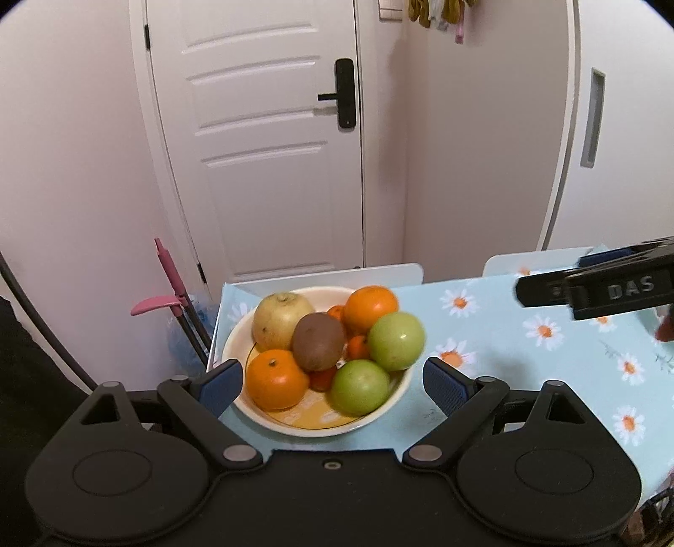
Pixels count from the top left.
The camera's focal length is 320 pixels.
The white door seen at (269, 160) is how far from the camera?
Measured from the camera, the white door seen at (269, 160) is 111.5 centimeters away.

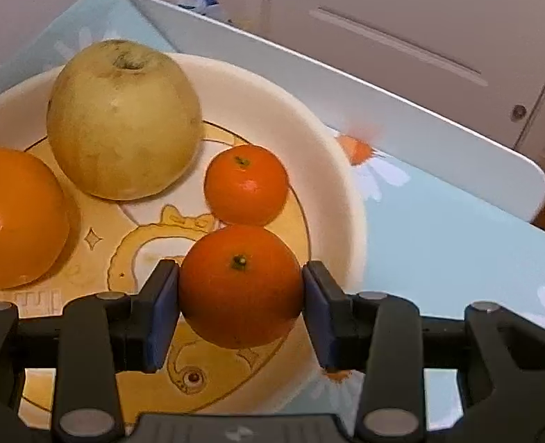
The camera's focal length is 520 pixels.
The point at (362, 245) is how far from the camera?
Measured from the camera, the point at (362, 245) is 19.9 centimeters away.

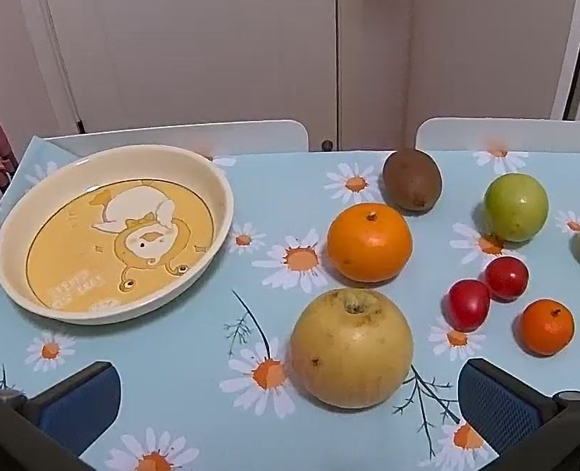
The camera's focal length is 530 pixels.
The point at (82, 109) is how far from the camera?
Measured from the camera, the point at (82, 109) is 143.5 centimeters away.

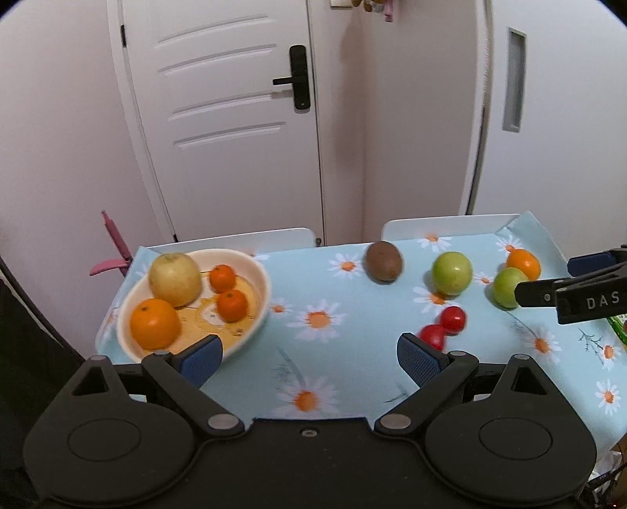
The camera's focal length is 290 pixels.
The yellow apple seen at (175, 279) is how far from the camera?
Measured from the camera, the yellow apple seen at (175, 279) is 32.9 centimeters away.

